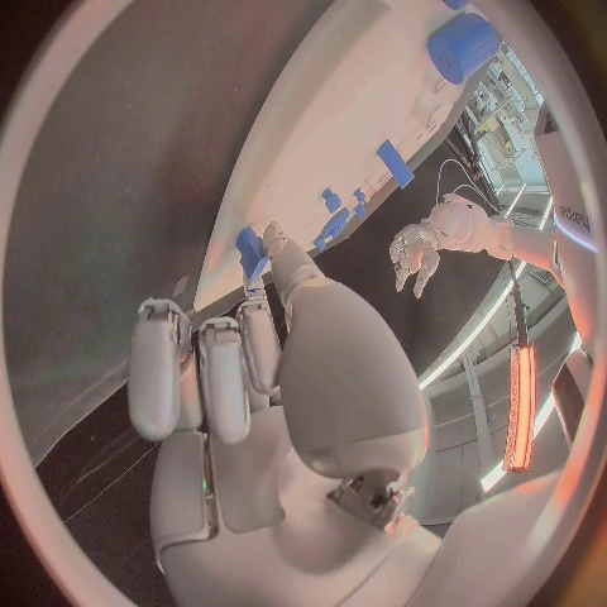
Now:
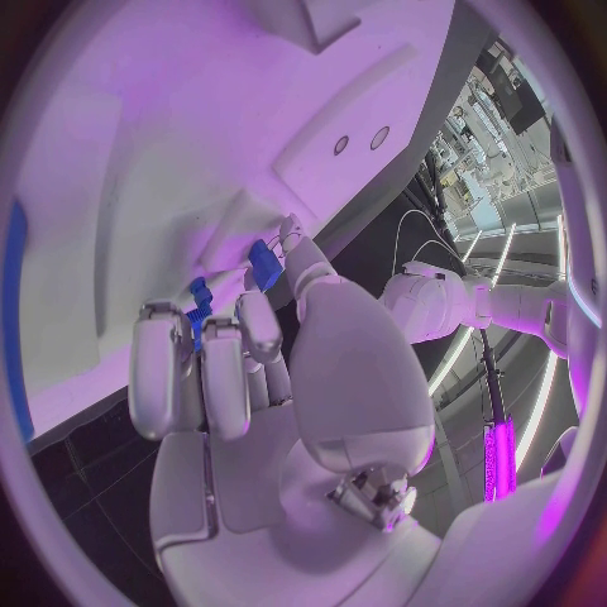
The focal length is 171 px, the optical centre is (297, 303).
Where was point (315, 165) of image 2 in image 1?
[408, 145]
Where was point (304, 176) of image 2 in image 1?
[404, 150]
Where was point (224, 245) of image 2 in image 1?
[376, 174]
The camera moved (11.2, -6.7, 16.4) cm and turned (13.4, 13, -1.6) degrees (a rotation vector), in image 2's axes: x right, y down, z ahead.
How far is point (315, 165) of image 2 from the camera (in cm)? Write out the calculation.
In image 1: (408, 145)
Lens distortion: too large to triangulate
Depth: about 9.3 cm
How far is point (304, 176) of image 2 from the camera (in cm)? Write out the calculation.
In image 1: (404, 150)
Lens distortion: too large to triangulate
Depth: about 9.6 cm
